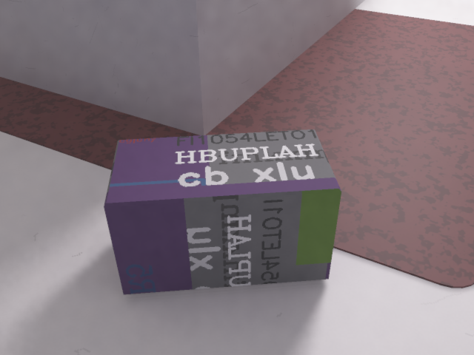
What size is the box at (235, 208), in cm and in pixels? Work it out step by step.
Actual size: about 7.9 cm
Edges: (107, 218), (339, 201)
Size in pixels = sqrt((339 - 107)^2 + (218 - 201)^2) = 233 px
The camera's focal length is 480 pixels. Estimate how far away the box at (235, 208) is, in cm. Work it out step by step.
Distance from the camera = focal length * actual size / size in pixels = 480 * 7.9 / 233 = 16.3 cm
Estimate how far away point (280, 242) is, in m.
0.175
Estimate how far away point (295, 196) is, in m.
0.163
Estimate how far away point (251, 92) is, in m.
0.317
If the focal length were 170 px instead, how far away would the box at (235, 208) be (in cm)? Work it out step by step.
Distance from the camera = focal length * actual size / size in pixels = 170 * 7.9 / 233 = 5.8 cm
